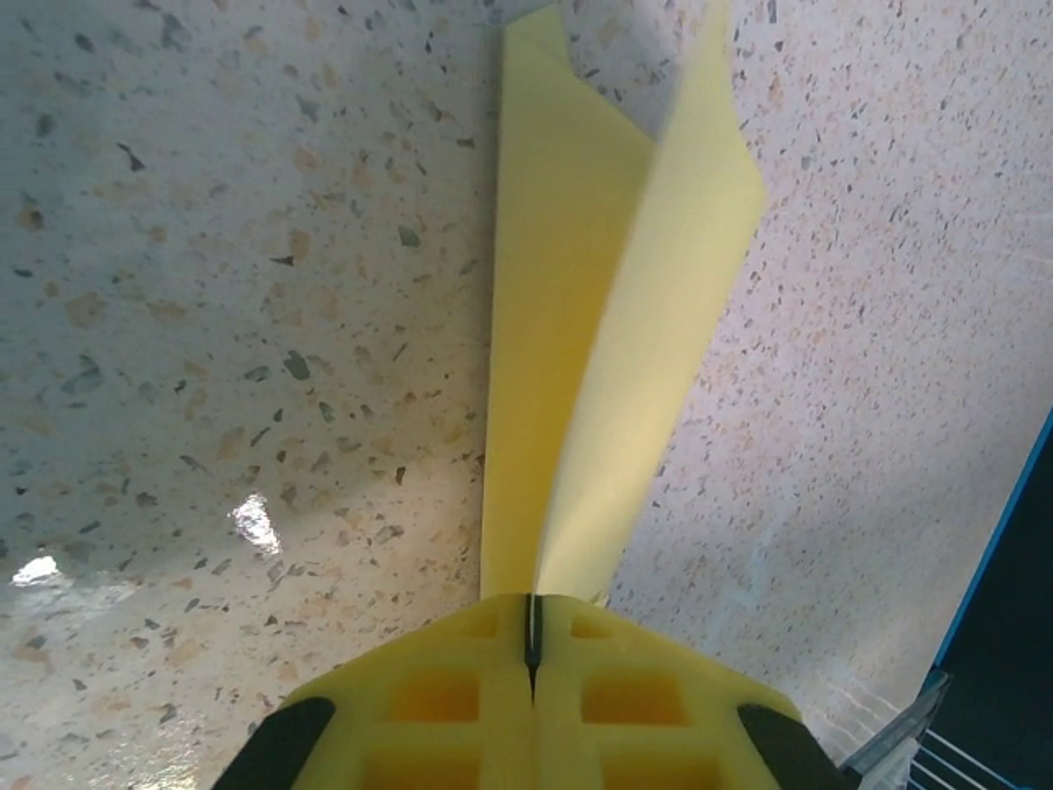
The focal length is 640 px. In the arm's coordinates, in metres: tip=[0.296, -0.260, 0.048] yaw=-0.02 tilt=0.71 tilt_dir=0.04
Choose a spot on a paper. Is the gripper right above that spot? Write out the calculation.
Paper: pixel (622, 237)
Going straight down, the gripper lands at: (402, 512)
Gap right in the picture ≈ 0.054 m
Gap up in the picture ≈ 0.044 m
Picture right, in the arm's axes = (cos(yaw), sin(yaw)) = (cos(-0.02), sin(-0.02)) = (1.000, -0.020)
Picture up, in the arm's axes = (-sin(yaw), cos(yaw)) = (0.020, 1.000)
Move = gap right × picture right + gap up × picture up = 0.054 × (1.000, -0.020) + 0.044 × (0.020, 1.000) = (0.055, 0.043) m
Target = tip + move = (0.296, -0.260) + (0.055, 0.043) = (0.351, -0.217) m
Distance to move = √(0.055² + 0.043²) = 0.070 m
Lined up (within 0.02 m)? 0.070 ≥ 0.02, so no
